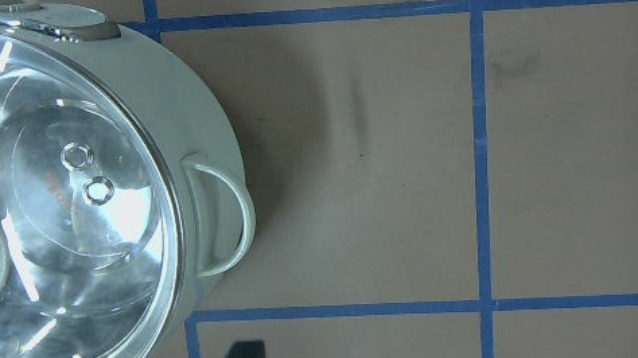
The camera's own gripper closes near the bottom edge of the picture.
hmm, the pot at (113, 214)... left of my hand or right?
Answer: left
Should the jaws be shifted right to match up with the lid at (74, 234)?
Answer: no
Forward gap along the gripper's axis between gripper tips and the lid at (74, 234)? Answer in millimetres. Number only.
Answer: 279
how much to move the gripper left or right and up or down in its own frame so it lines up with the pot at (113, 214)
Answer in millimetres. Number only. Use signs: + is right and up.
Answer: -221, -35
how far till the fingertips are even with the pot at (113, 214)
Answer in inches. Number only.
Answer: 11.1
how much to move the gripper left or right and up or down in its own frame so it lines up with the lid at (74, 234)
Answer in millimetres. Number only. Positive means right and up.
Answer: -248, -49
